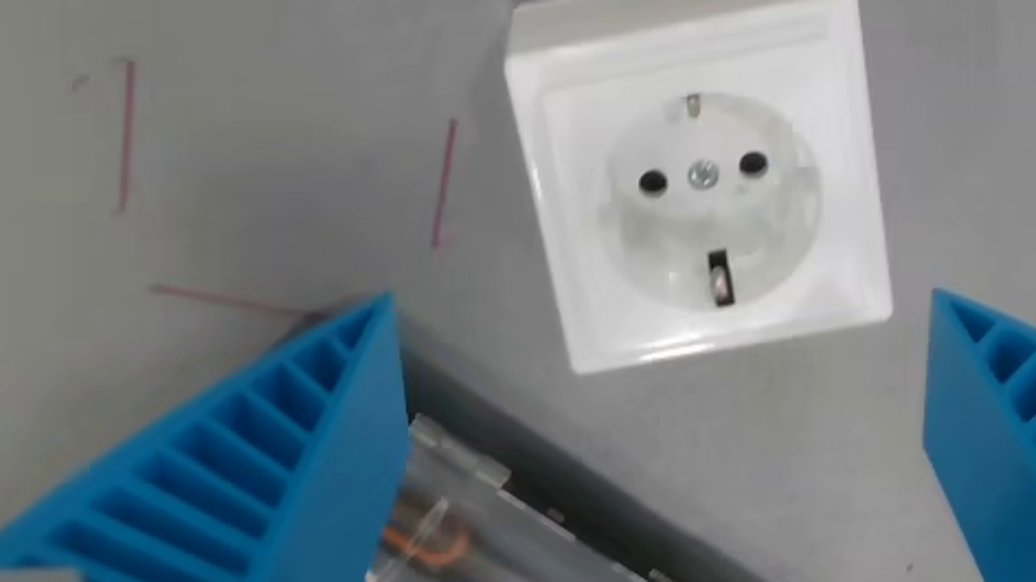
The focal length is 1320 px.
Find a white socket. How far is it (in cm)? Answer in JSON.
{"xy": [692, 115], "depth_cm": 23.4}
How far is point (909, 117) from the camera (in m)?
0.280
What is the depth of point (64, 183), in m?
0.283
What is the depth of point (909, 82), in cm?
27.6
